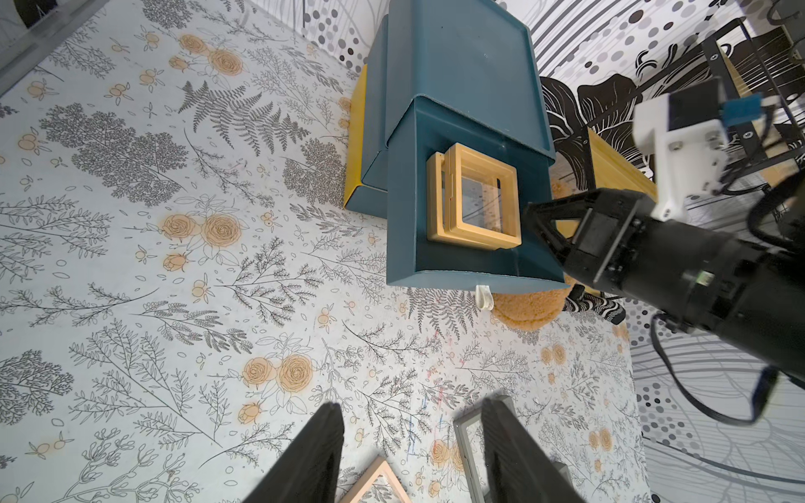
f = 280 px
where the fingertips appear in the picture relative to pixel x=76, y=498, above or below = above
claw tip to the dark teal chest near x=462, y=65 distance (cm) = 31
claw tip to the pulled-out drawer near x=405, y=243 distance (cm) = 15
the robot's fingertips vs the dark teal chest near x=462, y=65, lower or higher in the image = lower
